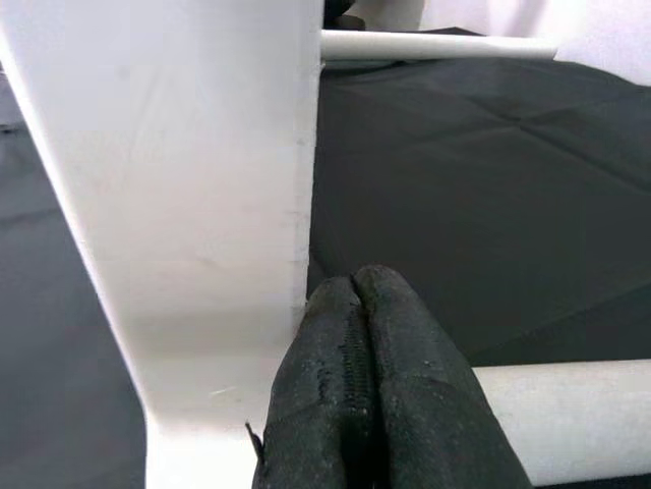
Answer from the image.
If I'm looking through this camera, how far away is the spot at column 632, row 64? In cm, please. The depth at the spot at column 632, row 64 is 57.9 centimetres.
For the spot at column 49, row 105 and the spot at column 30, row 307, whose distance to the camera is larger? Of the pair the spot at column 49, row 105 and the spot at column 30, row 307, the one farther out is the spot at column 30, row 307.
Depth of the spot at column 236, row 175 from the viewer? In cm, please. Seen from the camera, the spot at column 236, row 175 lies at a depth of 7.0 centimetres.
Tell me which of the spot at column 373, row 398 and the spot at column 47, row 393 sits nearer to the lens. Between the spot at column 47, row 393 and the spot at column 373, row 398, the nearer to the camera turns out to be the spot at column 373, row 398.
Depth reading at the spot at column 492, row 123? In cm, please. The spot at column 492, row 123 appears at a camera distance of 48.8 centimetres.
What is the distance between the spot at column 47, row 393 and the spot at column 30, row 307, measured point to point? In cm, please. The direct distance between the spot at column 47, row 393 and the spot at column 30, row 307 works out to 7.0 centimetres.
